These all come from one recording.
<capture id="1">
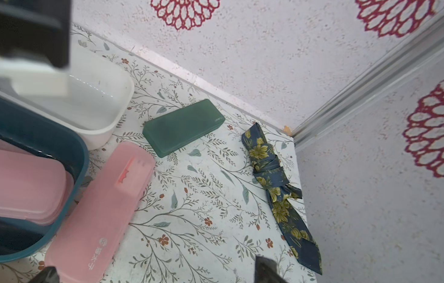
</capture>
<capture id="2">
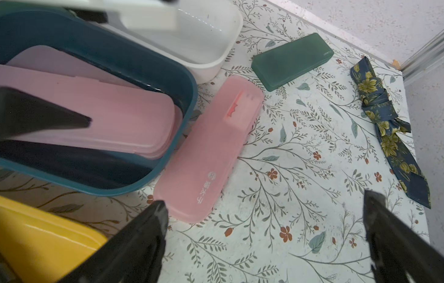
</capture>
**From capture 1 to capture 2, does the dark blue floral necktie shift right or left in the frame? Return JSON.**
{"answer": "right"}

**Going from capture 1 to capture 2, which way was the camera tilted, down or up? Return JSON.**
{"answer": "down"}

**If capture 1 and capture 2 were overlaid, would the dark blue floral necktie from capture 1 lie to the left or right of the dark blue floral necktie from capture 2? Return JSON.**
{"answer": "left"}

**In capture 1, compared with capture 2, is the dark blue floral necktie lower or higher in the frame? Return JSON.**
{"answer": "lower"}

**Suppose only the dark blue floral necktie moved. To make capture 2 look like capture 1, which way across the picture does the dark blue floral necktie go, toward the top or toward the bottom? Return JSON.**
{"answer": "toward the bottom"}

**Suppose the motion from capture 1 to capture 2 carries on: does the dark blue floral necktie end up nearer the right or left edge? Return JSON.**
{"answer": "right"}

